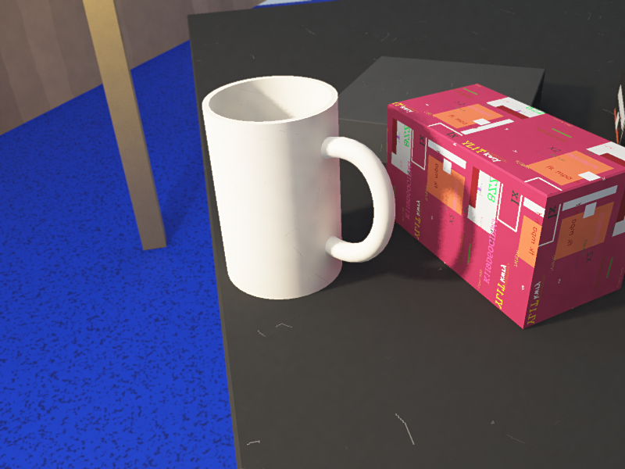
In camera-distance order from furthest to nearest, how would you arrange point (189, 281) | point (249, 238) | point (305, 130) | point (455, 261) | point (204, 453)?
point (189, 281), point (204, 453), point (455, 261), point (249, 238), point (305, 130)

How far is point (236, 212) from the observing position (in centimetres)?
29.9

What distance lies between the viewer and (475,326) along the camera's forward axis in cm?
29.5

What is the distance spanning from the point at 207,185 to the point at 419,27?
454 millimetres

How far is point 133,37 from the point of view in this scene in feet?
10.975

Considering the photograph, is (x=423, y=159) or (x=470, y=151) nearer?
(x=470, y=151)

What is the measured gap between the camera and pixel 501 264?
0.293 metres

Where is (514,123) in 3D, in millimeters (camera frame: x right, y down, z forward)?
(106, -58, 316)

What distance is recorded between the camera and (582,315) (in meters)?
0.298

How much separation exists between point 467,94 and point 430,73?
0.175 metres

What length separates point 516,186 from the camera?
0.877 ft

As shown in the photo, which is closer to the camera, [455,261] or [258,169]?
[258,169]

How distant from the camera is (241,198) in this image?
11.49 inches

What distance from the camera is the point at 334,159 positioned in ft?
0.978

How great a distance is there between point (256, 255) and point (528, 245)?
0.428ft

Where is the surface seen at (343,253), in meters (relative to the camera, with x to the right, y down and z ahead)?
(0.016, 0.010, 0.309)

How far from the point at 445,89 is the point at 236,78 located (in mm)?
243
